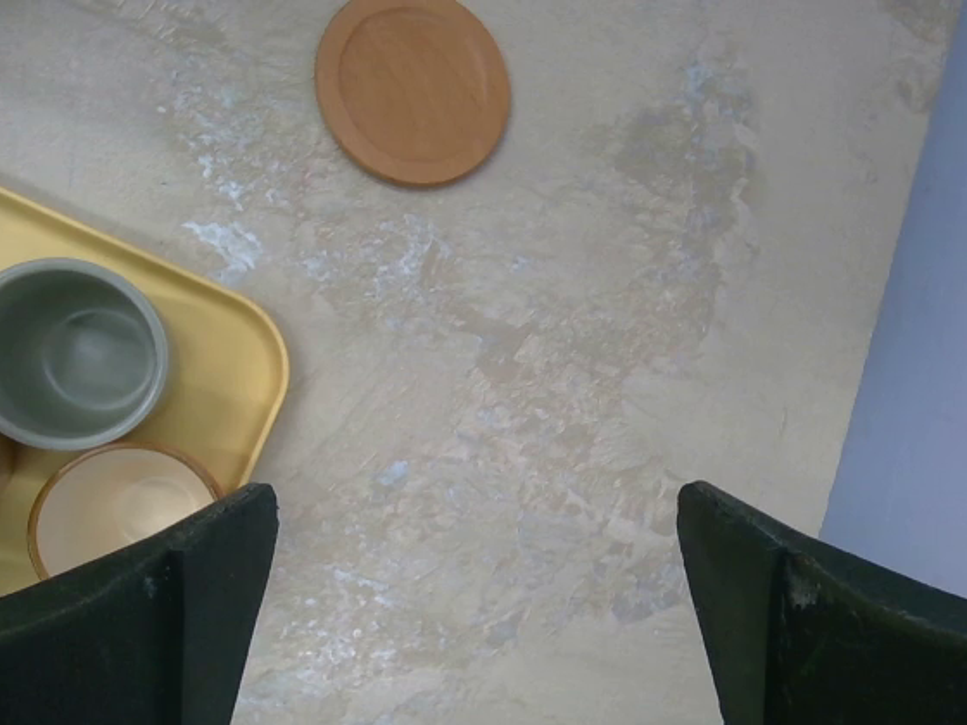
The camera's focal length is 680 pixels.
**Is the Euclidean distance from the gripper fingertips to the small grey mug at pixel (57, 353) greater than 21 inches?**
No.

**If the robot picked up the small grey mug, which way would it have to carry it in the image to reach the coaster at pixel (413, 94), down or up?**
Up.

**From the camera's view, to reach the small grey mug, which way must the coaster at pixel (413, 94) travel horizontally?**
Left.

